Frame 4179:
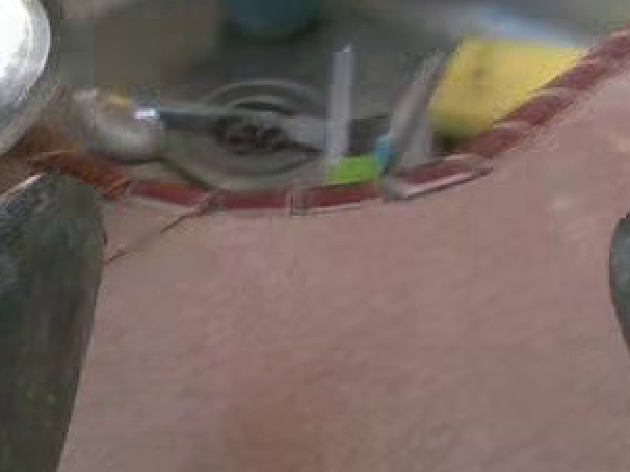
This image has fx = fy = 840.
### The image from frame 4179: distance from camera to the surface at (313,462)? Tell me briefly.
Looks like 5.5 inches.

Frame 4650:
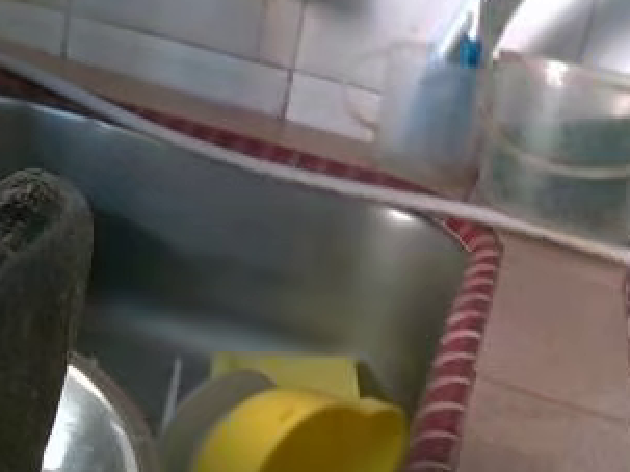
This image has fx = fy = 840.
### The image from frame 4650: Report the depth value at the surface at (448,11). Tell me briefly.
That's 22.3 inches.

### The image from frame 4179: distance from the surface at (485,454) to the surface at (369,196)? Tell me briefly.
Looks like 2.6 inches.

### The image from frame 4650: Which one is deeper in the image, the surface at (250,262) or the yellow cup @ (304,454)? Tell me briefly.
The surface at (250,262) sits farther back.

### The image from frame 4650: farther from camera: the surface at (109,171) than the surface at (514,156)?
yes

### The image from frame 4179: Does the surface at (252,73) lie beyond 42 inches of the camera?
no

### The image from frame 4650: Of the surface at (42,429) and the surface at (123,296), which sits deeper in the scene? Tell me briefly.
The surface at (123,296) is further.

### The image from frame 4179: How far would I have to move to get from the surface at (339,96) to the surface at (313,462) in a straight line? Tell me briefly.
14.1 inches

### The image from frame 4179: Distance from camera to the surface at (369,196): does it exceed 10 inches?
no

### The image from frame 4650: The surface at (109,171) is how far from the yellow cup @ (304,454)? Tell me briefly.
Best guess: 10.9 inches.

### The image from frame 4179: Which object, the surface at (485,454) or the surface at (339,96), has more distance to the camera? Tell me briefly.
Probably the surface at (339,96).

